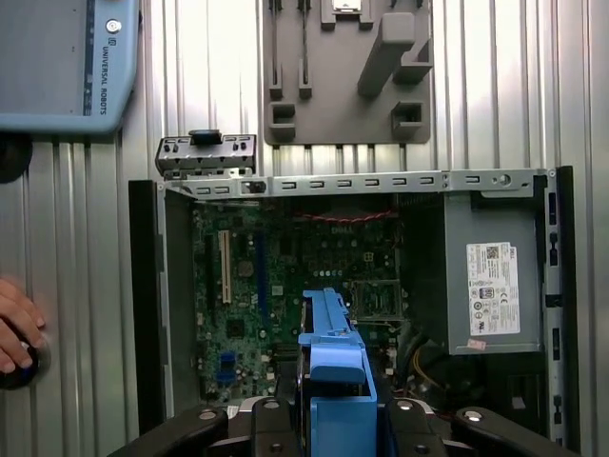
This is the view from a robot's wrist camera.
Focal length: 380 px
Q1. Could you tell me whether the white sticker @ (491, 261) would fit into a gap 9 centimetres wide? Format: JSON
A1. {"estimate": true}

